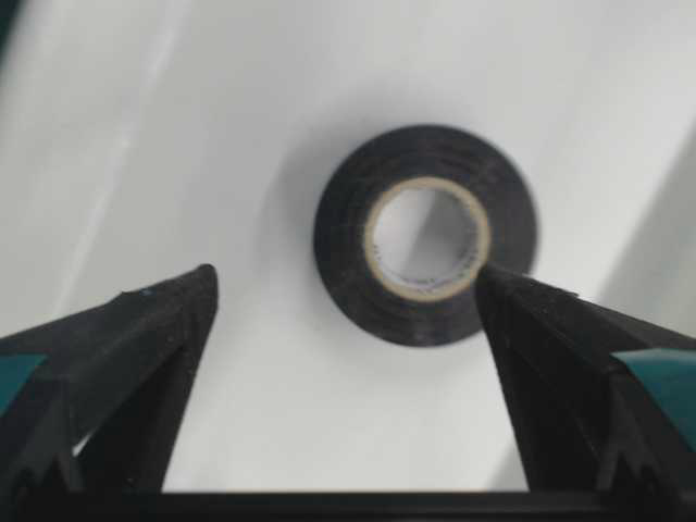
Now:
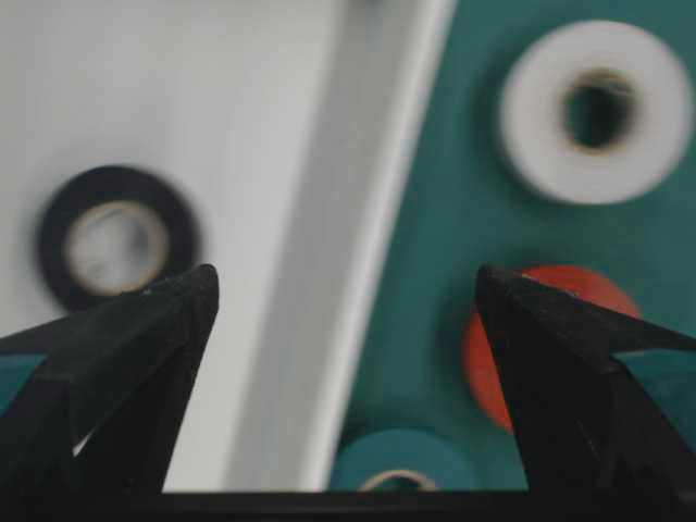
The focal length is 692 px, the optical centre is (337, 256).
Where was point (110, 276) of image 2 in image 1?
[390, 264]
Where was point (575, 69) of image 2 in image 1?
out of view
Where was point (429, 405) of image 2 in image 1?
out of view
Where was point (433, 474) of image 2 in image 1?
out of view
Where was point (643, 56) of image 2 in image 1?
out of view
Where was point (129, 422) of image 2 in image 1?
on the gripper
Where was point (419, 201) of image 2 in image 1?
out of view
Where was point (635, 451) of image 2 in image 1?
on the gripper
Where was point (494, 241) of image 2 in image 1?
out of view
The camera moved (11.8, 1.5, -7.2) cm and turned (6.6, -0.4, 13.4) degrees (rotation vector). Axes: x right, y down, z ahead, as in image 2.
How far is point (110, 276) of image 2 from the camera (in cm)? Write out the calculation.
In image 1: (390, 264)
Lens distortion: small
Without the rotation = (390, 264) rotated by (-6.6, 0.4, -13.4) degrees = (405, 330)
Disparity in x = 405 − 110 = 295 px
Pixels from centre = 405 − 337 = 68 px
Depth = (focal length × move right − pixels from centre × move ahead) / disparity = (692 × 11.8 − 68 × (-7.2)) / 295 = (8165.6 − (-489.6)) / 295 = 8655.2 / 295 = 29.3 cm
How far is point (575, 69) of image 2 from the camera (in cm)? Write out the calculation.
In image 1: out of view, so can't triangulate
Depth by eye ≈ 28.5 cm
